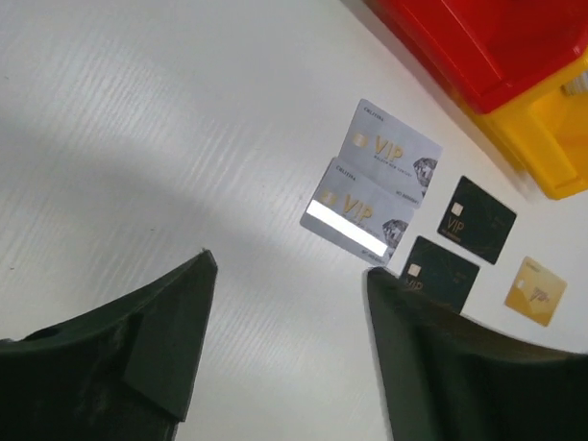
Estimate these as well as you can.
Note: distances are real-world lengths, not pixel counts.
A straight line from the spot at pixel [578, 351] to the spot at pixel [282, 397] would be 38.1 centimetres long.
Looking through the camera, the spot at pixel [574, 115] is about 33.5 centimetres away.
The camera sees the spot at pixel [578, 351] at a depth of 43.2 centimetres.
